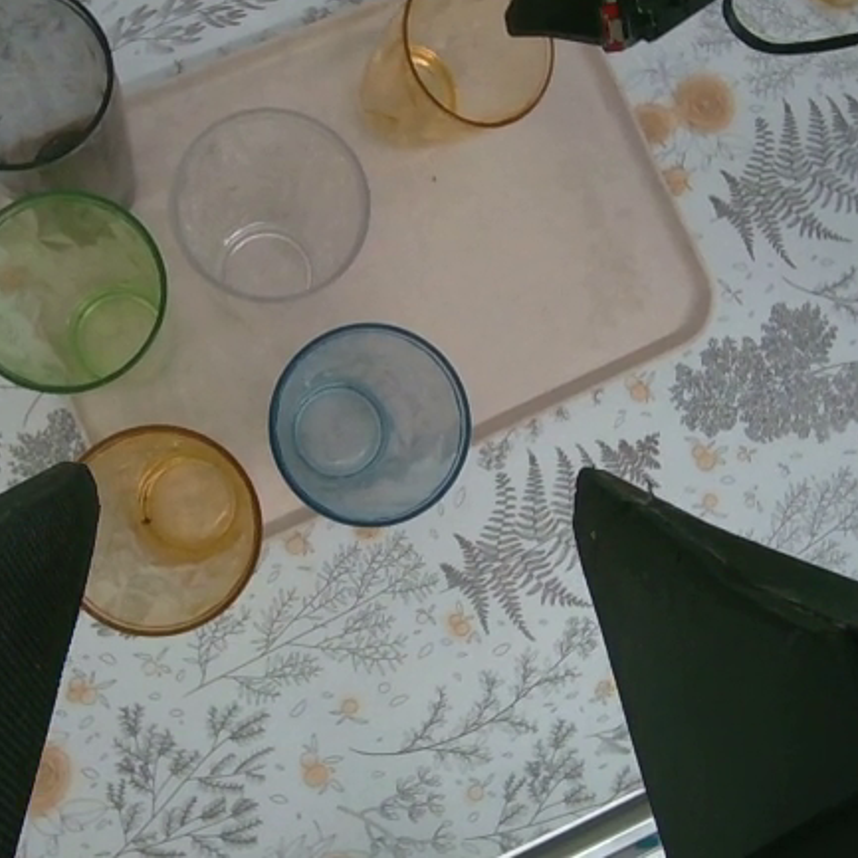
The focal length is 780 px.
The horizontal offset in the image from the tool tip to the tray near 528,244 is 11.9 cm right.
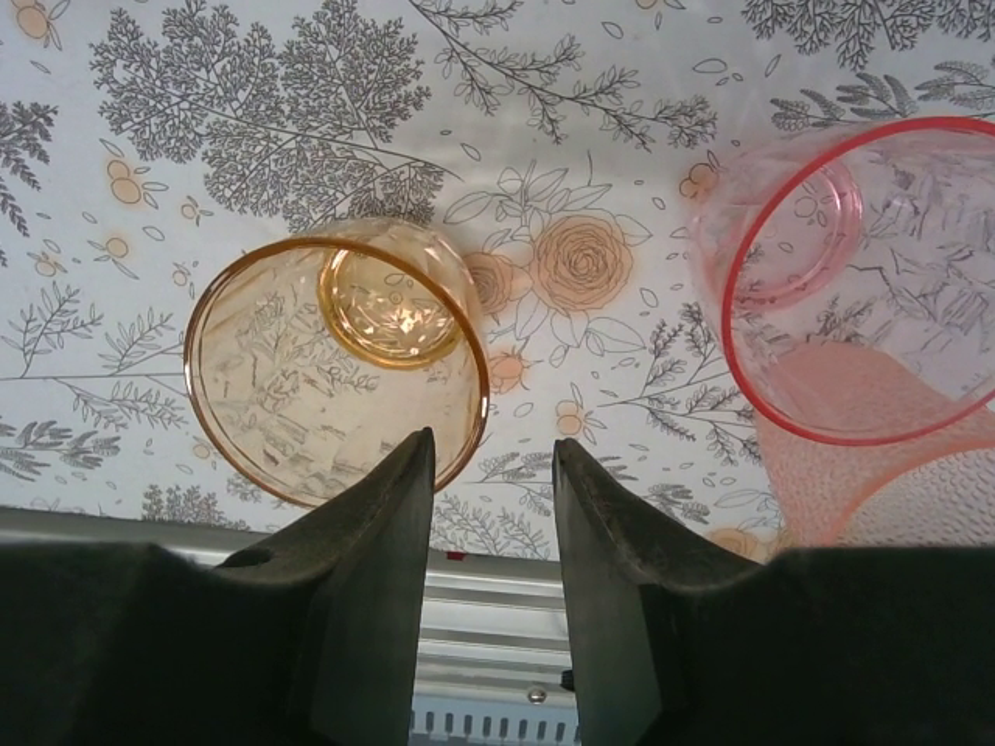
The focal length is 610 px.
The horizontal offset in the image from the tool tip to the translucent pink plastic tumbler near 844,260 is 13.4 cm right.
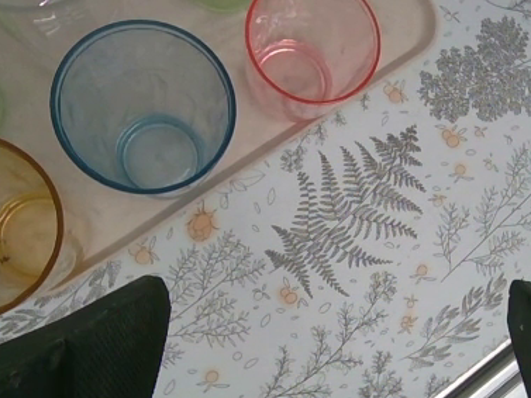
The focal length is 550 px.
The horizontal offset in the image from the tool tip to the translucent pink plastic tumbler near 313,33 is 1.8 cm left.
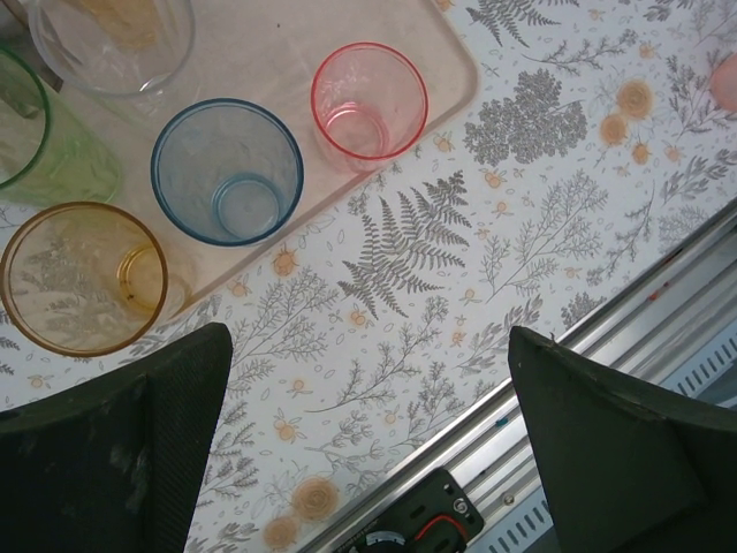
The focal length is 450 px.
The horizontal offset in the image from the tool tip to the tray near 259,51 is 9.7 cm left.
